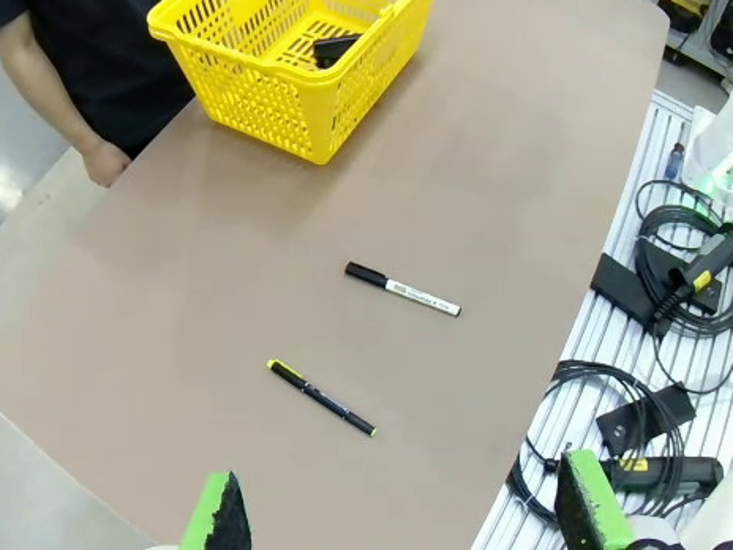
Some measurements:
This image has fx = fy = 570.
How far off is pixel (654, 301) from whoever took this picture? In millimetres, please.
789 mm

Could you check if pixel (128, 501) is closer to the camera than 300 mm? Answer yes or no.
no

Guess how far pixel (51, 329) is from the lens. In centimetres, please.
61 cm

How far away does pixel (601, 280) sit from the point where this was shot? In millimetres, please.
806 mm

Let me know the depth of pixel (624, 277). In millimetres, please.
810 mm

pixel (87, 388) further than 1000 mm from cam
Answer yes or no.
no

